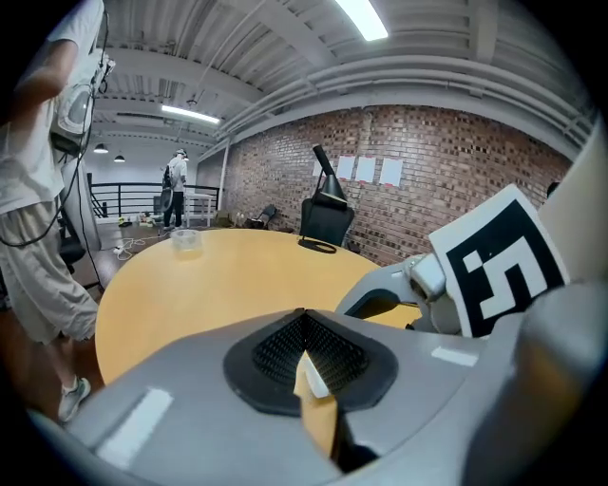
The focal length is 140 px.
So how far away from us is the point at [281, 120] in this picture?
I'd say 2.36 meters.
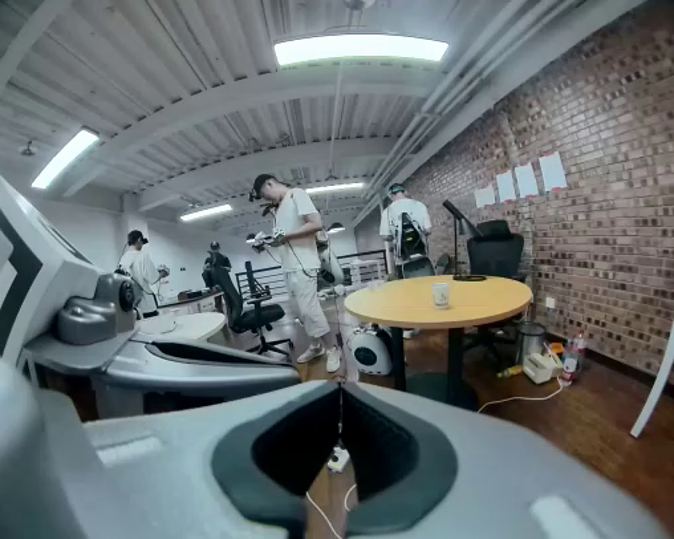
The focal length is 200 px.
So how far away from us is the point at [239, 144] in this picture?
I'd say 2.84 meters.
